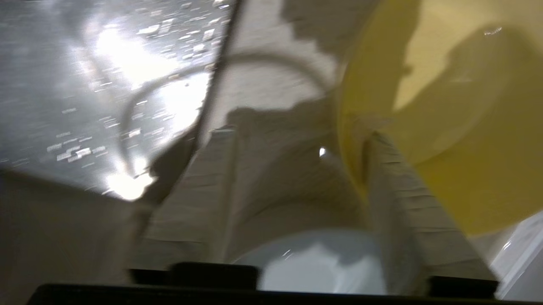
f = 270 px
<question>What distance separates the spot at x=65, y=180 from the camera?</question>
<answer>0.380 meters</answer>
